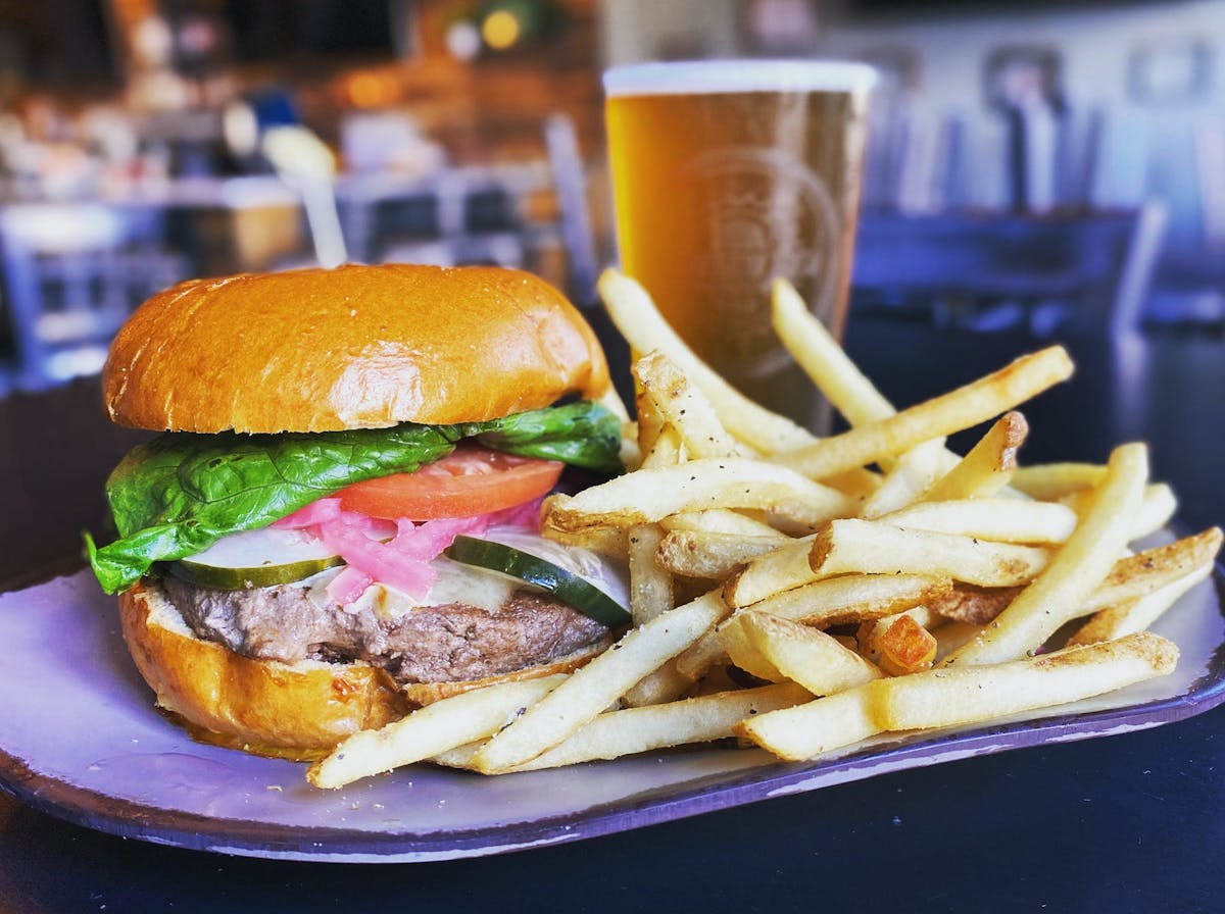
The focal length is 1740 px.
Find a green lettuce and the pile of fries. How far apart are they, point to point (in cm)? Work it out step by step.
Green lettuce: pixel (298, 474), depth ≈ 39.6 cm
Pile of fries: pixel (828, 570), depth ≈ 35.5 cm
Difference across the image ≈ 11.7 cm
Depth difference = 39.6 - 35.5 = 4.1 cm
Total distance = √(difference across the image² + depth difference²) = √(11.7² + 4.1²) = 12.4 cm
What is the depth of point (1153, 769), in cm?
35.4
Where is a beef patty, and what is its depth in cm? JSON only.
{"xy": [384, 637], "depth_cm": 38.8}
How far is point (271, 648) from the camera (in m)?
0.388
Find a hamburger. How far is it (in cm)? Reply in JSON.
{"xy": [350, 496], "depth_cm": 40.4}
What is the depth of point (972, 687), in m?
0.351
